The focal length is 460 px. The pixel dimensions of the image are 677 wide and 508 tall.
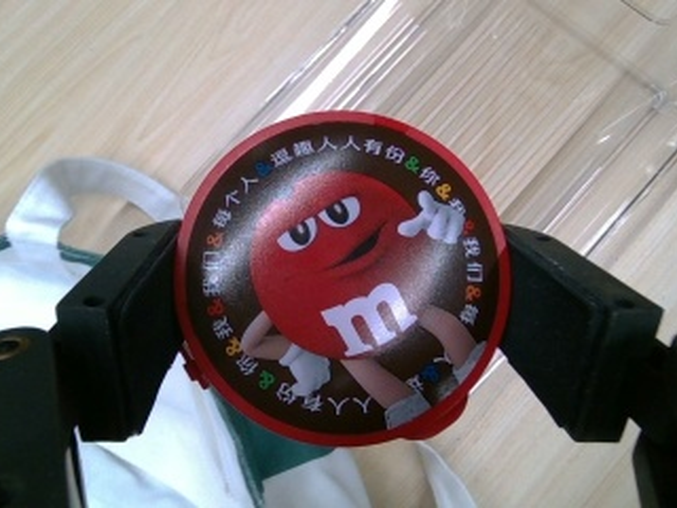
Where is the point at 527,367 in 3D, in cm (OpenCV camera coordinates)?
(3.7, 2.2, 9.2)

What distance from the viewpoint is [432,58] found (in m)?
0.30

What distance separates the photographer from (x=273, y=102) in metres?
0.30

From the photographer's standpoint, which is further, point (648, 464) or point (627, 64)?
point (627, 64)

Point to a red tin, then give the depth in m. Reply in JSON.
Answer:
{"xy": [343, 274], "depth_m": 0.088}

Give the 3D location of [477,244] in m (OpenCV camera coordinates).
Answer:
(0.027, -0.002, 0.093)

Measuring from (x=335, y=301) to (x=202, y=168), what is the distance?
0.763 feet

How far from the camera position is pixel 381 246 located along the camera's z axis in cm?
8.9

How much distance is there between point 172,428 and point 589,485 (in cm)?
23.7

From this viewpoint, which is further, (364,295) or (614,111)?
(614,111)

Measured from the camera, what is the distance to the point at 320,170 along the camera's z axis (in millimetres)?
90

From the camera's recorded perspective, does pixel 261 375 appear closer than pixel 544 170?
Yes

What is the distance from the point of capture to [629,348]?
2.92 inches

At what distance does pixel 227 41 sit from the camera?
0.30 m

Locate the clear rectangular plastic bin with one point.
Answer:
(536, 96)

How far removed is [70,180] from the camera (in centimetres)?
24.0

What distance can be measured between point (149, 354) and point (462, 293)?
0.195 feet

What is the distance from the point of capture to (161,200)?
28.6 centimetres
